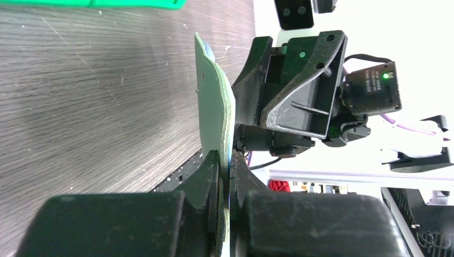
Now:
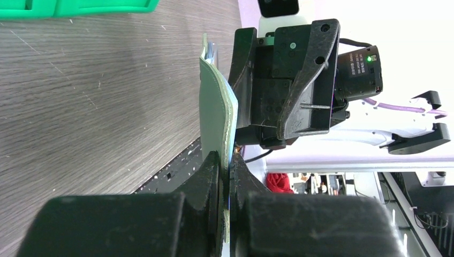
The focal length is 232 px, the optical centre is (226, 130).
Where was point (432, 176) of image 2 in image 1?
[436, 195]
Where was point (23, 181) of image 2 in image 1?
[43, 177]
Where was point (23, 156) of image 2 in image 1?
[44, 151]
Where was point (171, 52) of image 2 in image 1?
[191, 51]
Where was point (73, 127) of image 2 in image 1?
[94, 122]
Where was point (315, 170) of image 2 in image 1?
[317, 180]
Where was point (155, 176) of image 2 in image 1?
[168, 178]
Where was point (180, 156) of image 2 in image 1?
[192, 158]
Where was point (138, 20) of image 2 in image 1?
[162, 17]
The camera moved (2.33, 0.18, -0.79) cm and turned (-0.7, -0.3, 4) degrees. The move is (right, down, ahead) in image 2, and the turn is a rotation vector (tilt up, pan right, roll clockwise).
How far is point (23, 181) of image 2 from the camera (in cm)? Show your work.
Same point in image 1: (43, 177)
Lens distortion: small
Corrected for the turn = (43, 177) rotated by (0.7, 0.3, -4) degrees = (49, 186)
Disparity in x = 49 - 23 = 26 px
Pixels from centre = 49 - 226 = -177 px
Depth = (focal length * move right - pixels from centre * move ahead) / disparity = (232 * 2.33 - (-177) * (-0.79)) / 26 = (540.56 - 139.83) / 26 = 400.73 / 26 = 15.4 cm
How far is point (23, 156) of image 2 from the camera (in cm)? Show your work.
Same point in image 1: (44, 151)
Lens distortion: small
Corrected for the turn = (44, 151) rotated by (0.7, 0.3, -4) degrees = (48, 161)
Disparity in x = 48 - 23 = 25 px
Pixels from centre = 48 - 226 = -178 px
Depth = (focal length * move right - pixels from centre * move ahead) / disparity = (232 * 2.33 - (-178) * (-0.79)) / 25 = (540.56 - 140.62) / 25 = 399.94 / 25 = 16.0 cm
